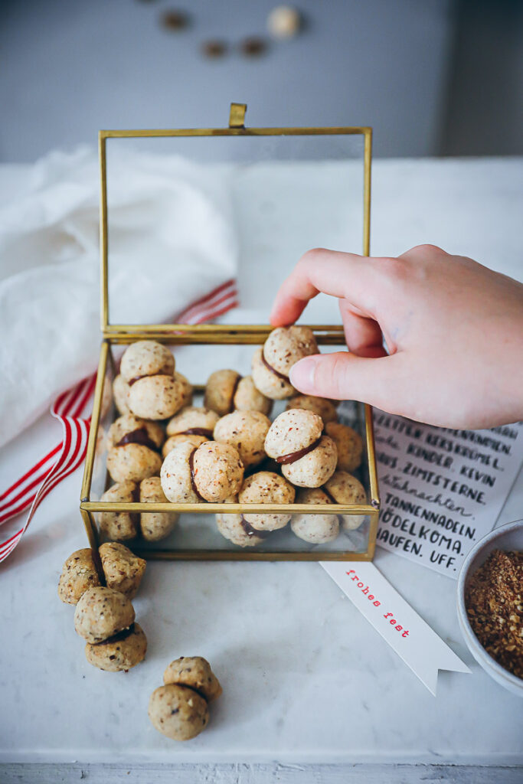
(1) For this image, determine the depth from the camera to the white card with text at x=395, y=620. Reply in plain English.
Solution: The distance from the camera to the white card with text at x=395, y=620 is 40.6 cm.
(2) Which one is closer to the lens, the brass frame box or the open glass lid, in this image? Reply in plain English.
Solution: In the comparison between the brass frame box and the open glass lid, the closer to the camera is the brass frame box.
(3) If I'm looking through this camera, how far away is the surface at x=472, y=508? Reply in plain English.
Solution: The estimated depth of the surface at x=472, y=508 from the camera is 43.9 cm.
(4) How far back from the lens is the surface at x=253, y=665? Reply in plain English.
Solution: The distance between the lens and the surface at x=253, y=665 is 39.5 cm.
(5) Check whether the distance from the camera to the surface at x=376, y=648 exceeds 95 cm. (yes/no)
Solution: no
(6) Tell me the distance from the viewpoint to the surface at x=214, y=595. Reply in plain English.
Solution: The estimated depth of the surface at x=214, y=595 from the camera is 41.6 cm.
